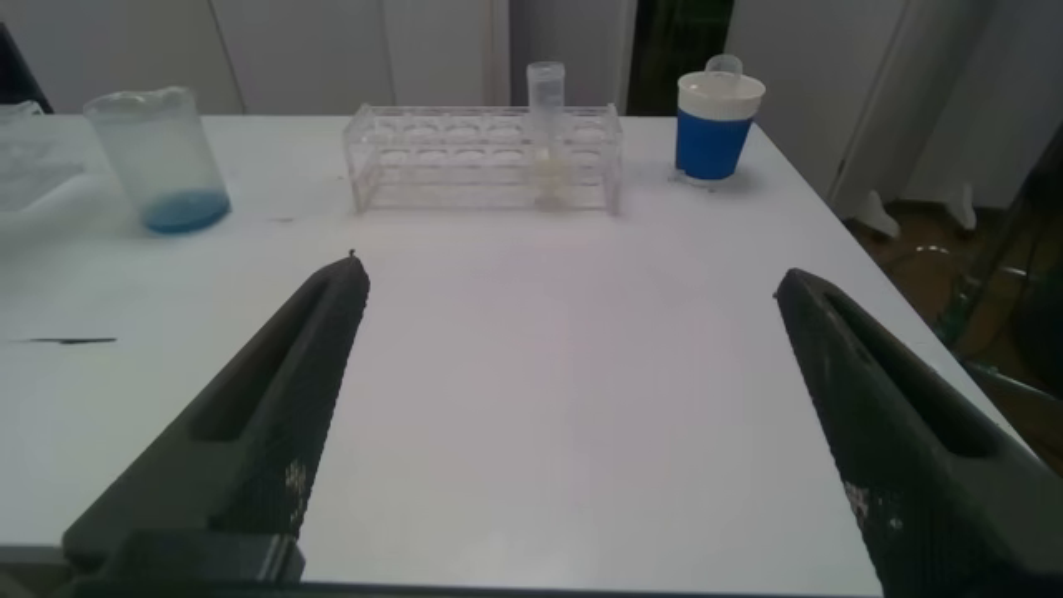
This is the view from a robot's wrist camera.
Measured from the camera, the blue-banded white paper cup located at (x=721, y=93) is 0.480 m away.
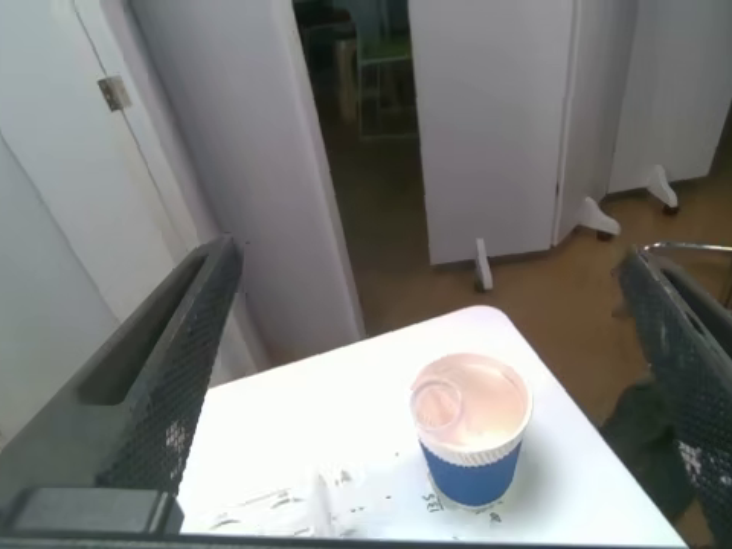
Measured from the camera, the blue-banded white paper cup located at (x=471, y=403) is 0.299 m away.
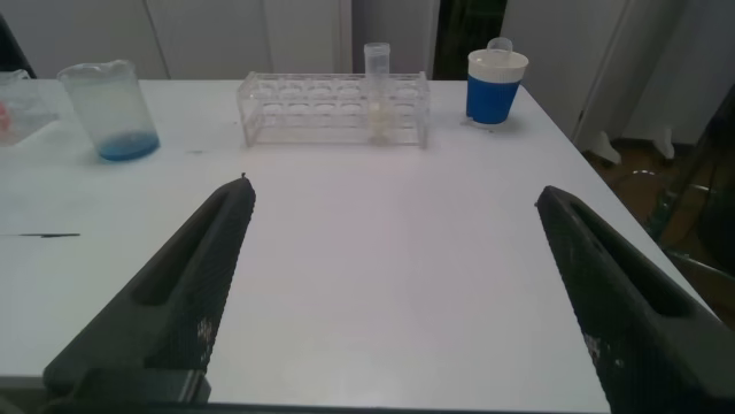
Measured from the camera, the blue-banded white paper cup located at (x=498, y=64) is 0.482 m away.
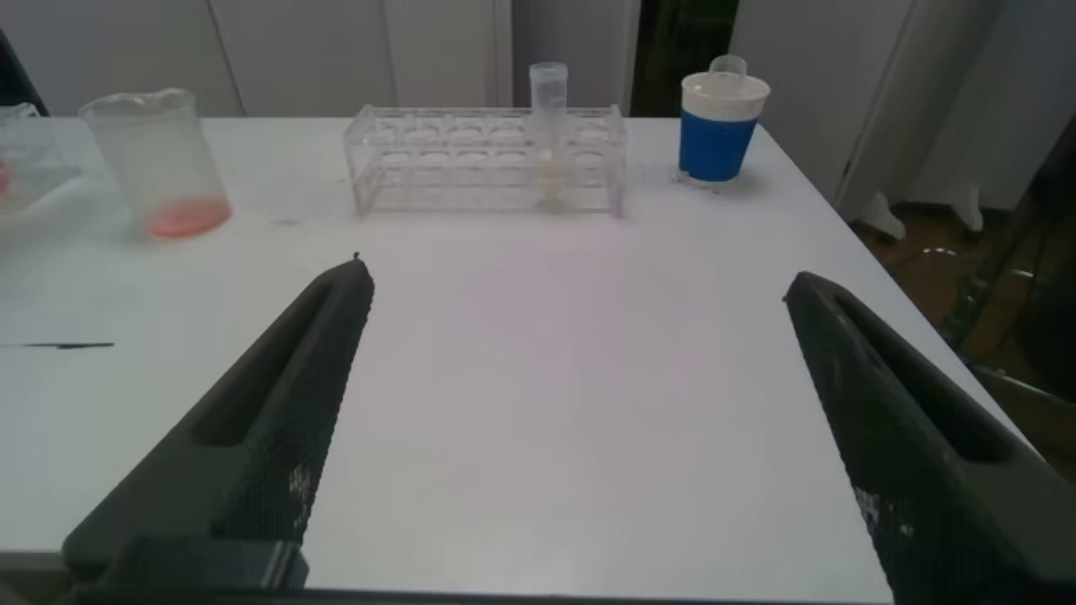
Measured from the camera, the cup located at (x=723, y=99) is 0.473 m away.
